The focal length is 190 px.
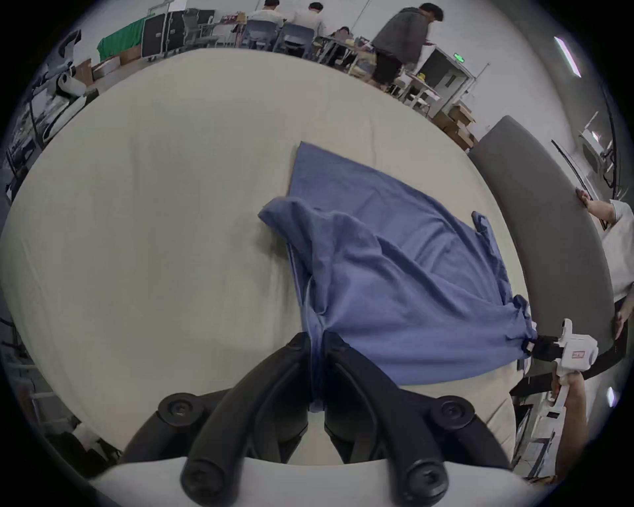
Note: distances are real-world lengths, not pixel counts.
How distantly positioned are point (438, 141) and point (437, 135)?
6.62 inches

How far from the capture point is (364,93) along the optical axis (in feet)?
1.943

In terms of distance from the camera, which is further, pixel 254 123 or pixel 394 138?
pixel 394 138

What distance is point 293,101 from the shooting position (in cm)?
34.0

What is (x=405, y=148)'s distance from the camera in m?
0.419

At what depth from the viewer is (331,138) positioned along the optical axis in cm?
30.7

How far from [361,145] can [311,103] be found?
184 mm

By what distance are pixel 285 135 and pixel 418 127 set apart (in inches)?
28.18

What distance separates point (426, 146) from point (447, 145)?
0.410m

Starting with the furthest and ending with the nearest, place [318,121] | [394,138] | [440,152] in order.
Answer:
[440,152] → [394,138] → [318,121]

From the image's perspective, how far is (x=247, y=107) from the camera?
0.919 feet

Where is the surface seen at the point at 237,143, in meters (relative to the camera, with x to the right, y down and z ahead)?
(-0.119, -0.167, 0.233)

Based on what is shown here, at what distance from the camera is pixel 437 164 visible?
47.9 cm

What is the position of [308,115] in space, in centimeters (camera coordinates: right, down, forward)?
(-1.9, -29.3, 32.5)

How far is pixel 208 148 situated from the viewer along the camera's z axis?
8.53 inches

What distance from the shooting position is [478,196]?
1.848ft

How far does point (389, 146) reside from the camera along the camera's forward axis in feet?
1.256

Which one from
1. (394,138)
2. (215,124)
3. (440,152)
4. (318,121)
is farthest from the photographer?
(440,152)

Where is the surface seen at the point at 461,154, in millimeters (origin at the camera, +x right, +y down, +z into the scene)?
(903, -627, 833)

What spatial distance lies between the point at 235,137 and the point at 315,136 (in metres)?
0.140

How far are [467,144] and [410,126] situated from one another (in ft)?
16.969
